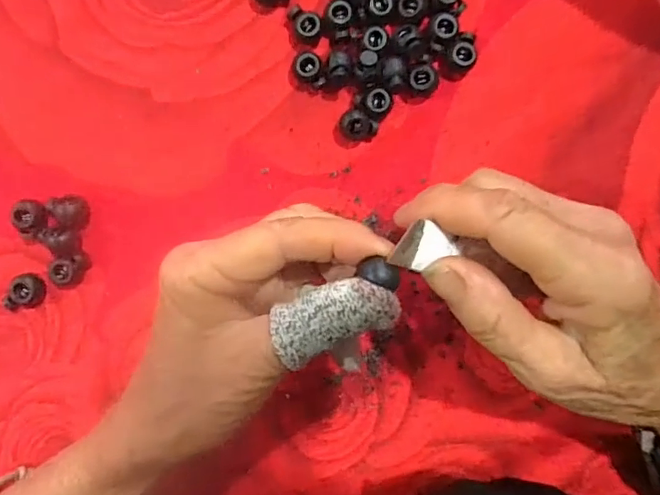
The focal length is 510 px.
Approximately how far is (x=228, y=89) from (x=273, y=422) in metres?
0.17

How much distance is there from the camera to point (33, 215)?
0.24 metres

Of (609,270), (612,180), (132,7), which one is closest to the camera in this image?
(609,270)

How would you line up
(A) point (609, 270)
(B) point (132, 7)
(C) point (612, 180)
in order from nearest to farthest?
(A) point (609, 270), (B) point (132, 7), (C) point (612, 180)

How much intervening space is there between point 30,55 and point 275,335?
188mm

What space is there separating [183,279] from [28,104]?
0.14 m

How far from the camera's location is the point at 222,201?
10.31 inches

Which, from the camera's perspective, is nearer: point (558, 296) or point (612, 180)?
point (558, 296)

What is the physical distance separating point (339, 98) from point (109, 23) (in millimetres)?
121

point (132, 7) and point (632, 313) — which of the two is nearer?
point (632, 313)

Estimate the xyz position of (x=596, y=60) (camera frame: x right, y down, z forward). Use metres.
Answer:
(0.136, -0.097, 0.259)

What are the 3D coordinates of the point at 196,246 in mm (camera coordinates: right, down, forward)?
(-51, -1, 192)

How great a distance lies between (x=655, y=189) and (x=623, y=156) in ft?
0.08

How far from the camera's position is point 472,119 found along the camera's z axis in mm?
260

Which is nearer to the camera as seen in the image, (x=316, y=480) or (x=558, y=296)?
(x=558, y=296)

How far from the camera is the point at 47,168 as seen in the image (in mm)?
248

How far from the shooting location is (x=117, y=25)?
242 mm

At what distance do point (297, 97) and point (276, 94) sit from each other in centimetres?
1.1

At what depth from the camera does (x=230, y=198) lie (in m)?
0.26

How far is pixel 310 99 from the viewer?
25.7 centimetres

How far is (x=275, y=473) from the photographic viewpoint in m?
0.28

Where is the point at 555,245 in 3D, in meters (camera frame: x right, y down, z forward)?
(0.072, -0.001, 0.167)

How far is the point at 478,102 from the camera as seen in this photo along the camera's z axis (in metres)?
0.26
